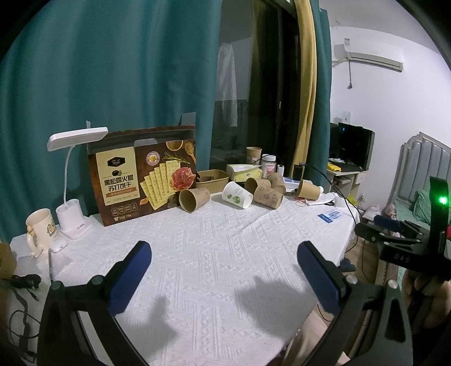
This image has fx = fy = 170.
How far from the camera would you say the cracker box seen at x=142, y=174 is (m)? roughly 0.450 m
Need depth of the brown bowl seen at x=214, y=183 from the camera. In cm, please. roughly 64.0 cm
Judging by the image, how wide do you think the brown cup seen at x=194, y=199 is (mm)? roughly 98 mm
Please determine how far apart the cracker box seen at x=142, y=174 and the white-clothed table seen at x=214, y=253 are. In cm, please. roughly 29.0 cm
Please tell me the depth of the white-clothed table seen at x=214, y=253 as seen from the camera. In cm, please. roughly 37.3 cm
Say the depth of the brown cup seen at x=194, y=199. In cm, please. roughly 55.1 cm
